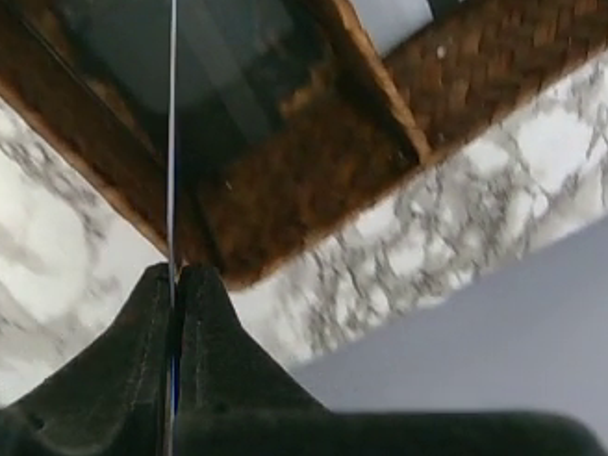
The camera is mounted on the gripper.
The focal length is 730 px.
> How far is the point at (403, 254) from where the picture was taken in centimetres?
~41.9 centimeters.
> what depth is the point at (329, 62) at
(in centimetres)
~31.5 centimeters.
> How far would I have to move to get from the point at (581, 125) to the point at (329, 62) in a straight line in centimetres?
~16.1 centimeters.
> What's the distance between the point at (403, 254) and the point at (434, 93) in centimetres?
~14.6 centimeters.
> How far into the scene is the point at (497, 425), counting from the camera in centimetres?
~3.5 centimeters.
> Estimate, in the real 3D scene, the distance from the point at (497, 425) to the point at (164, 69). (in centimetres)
~27.5 centimeters.
